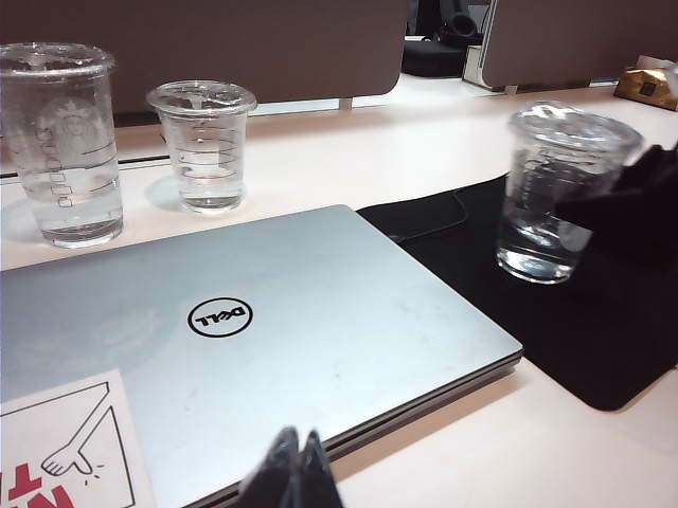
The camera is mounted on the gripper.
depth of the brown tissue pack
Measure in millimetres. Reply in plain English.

1010 mm or so.

